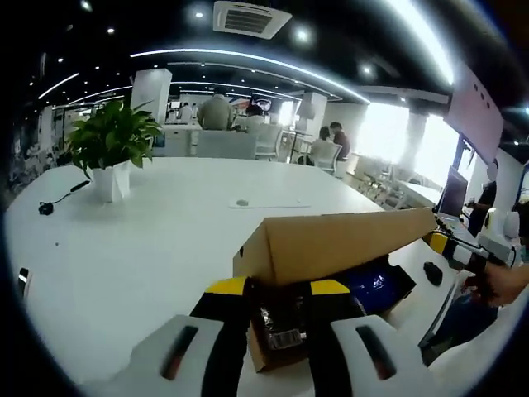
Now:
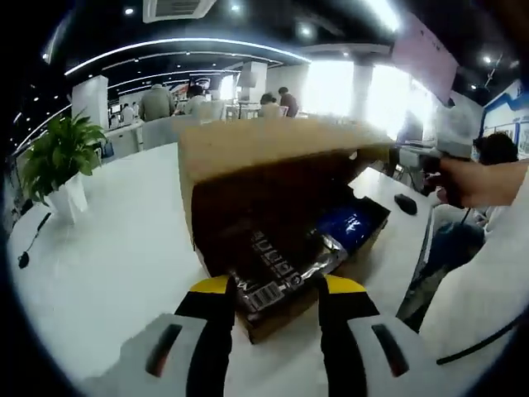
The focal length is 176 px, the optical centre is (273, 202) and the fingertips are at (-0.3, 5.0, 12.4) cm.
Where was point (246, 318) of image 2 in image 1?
[264, 345]
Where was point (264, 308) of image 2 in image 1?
[283, 348]
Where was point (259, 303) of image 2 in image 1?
[279, 343]
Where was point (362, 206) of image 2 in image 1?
[392, 273]
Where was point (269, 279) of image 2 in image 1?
[294, 326]
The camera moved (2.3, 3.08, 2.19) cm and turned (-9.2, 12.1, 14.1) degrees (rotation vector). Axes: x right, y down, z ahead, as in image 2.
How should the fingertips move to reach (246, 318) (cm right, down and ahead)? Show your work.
Match in image 1: (264, 345)
Lens distortion: too large to triangulate
Depth ≈ 14.1 cm
Right of the camera ≈ -2.6 cm
Down from the camera ≈ 11.1 cm
Offset = (right, down, depth) − fingertips = (-2.6, 11.1, 14.1) − (-0.3, 5.0, 12.4) = (-2.3, 6.1, 1.7) cm
Between the fingers? no
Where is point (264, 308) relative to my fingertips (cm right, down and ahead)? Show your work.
Match in image 1: (283, 348)
Lens distortion: too large to triangulate
Depth ≈ 15.2 cm
Right of the camera ≈ -0.9 cm
Down from the camera ≈ 10.5 cm
Offset = (right, down, depth) − fingertips = (-0.9, 10.5, 15.2) − (-0.3, 5.0, 12.4) = (-0.6, 5.5, 2.8) cm
Between the fingers? no
